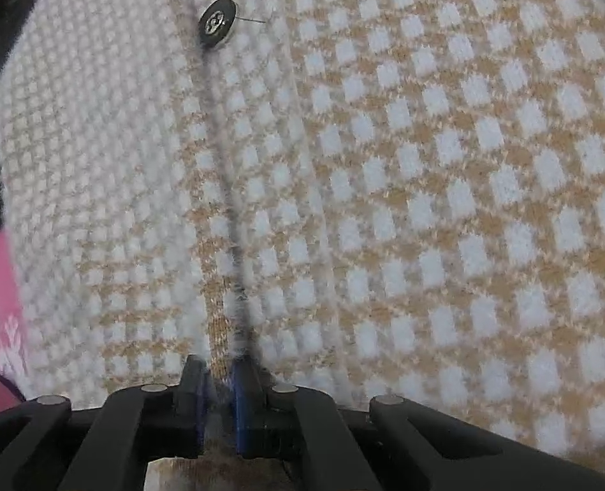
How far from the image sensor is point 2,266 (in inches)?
12.09

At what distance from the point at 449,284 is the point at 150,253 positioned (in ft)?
0.334

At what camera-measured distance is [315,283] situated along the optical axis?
0.140m

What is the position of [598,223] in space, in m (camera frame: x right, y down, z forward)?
(0.072, -0.005, 0.098)

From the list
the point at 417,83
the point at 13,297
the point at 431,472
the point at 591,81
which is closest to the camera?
the point at 431,472

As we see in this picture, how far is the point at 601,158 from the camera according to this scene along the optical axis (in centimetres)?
9.9

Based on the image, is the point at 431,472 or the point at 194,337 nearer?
the point at 431,472

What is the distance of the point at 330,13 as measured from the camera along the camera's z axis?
0.157 meters

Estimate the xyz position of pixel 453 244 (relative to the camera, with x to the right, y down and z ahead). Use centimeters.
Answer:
(3.9, 0.0, 11.7)

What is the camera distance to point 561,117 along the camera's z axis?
4.21 inches

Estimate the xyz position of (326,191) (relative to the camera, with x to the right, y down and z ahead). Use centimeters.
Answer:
(0.7, -1.6, 14.4)

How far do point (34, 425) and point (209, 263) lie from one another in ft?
0.268

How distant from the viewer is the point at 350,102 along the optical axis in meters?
0.145

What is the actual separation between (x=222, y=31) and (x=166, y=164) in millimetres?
73

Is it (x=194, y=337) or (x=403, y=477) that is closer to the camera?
(x=403, y=477)

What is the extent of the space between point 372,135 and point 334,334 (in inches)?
2.31

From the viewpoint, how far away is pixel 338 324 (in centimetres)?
13.3

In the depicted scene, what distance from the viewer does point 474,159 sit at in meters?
0.118

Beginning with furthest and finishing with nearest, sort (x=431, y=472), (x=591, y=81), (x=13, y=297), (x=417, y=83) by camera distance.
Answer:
(x=13, y=297) → (x=417, y=83) → (x=591, y=81) → (x=431, y=472)

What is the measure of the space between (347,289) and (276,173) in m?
0.048

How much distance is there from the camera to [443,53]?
0.130m

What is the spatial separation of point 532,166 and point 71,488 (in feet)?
0.388
